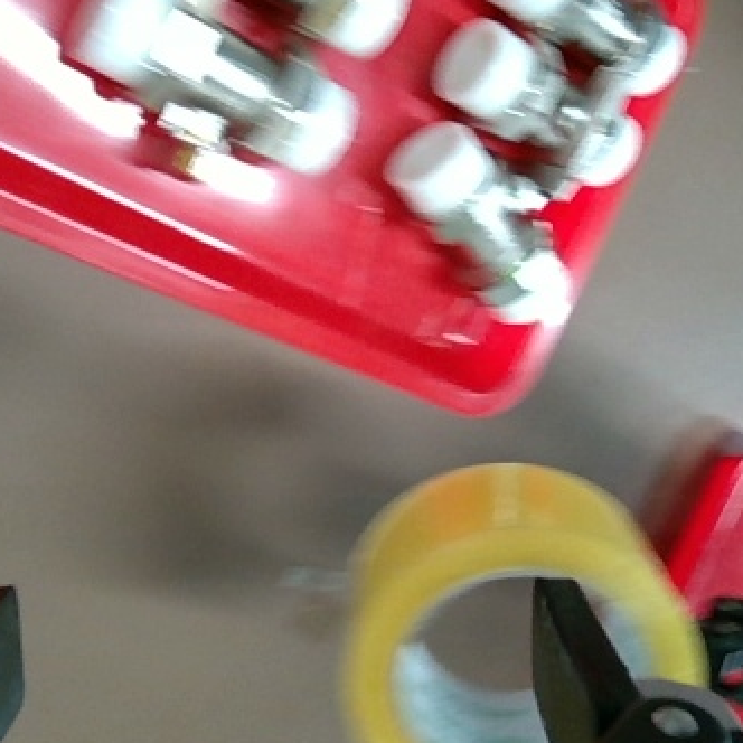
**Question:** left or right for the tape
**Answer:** right

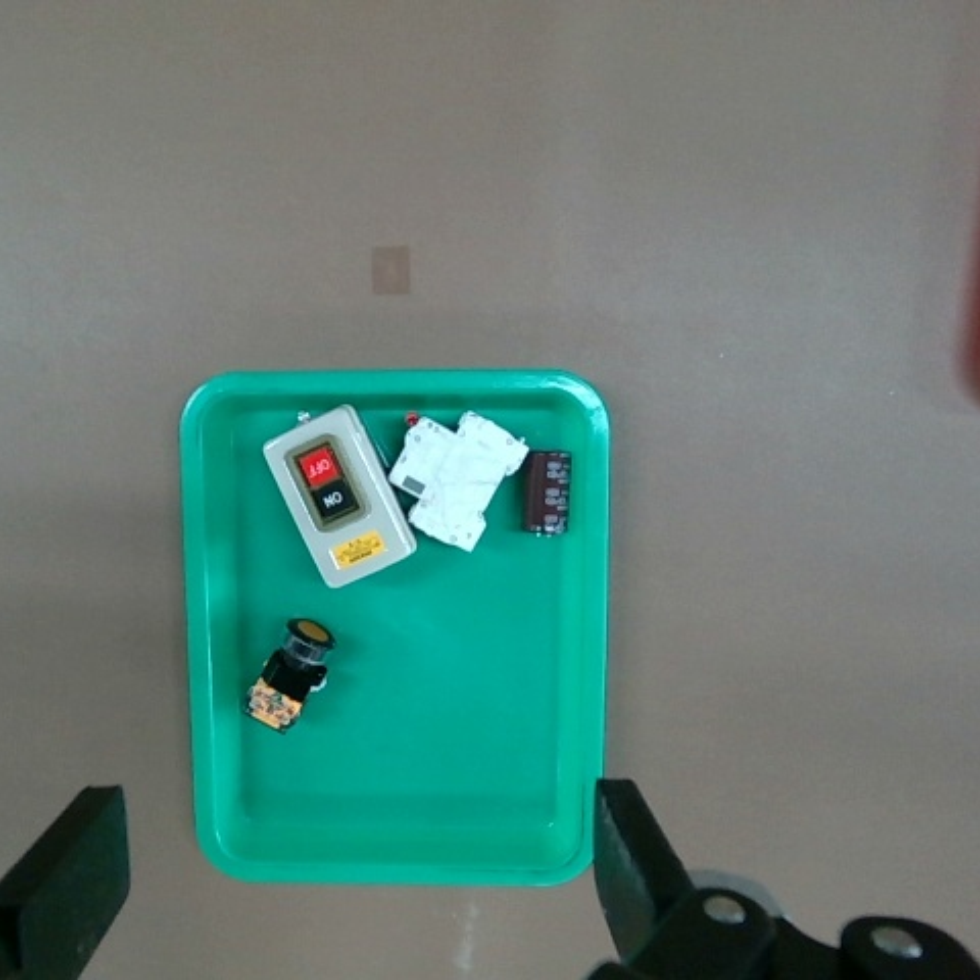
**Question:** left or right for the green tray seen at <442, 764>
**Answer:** right

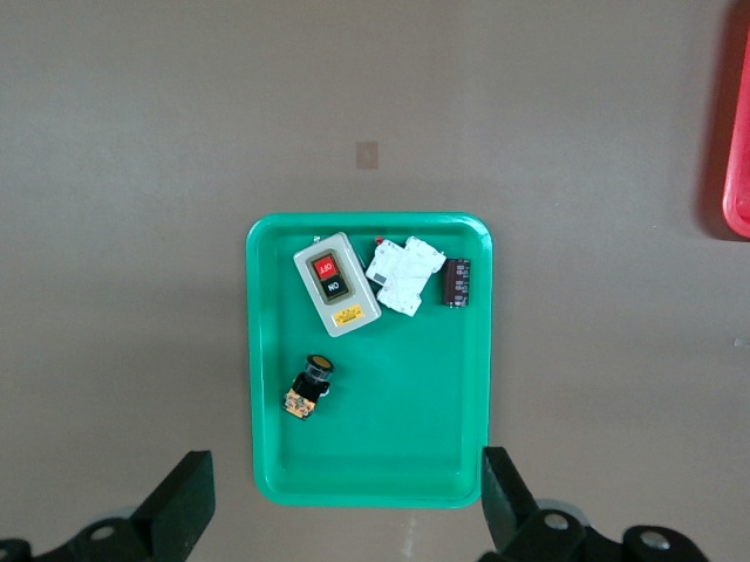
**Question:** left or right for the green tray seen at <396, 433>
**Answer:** right

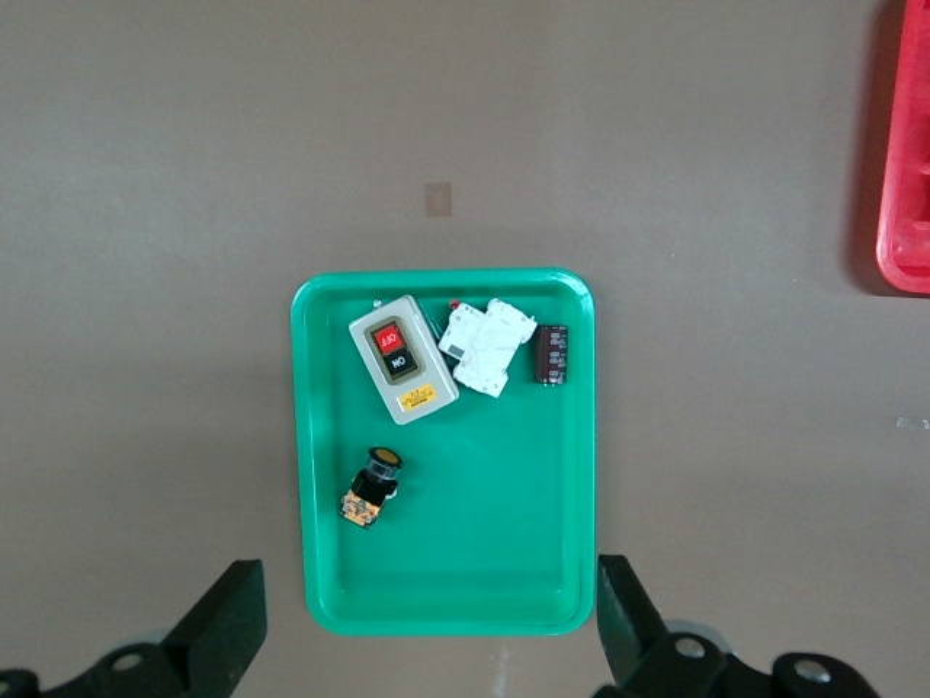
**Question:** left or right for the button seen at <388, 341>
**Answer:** left

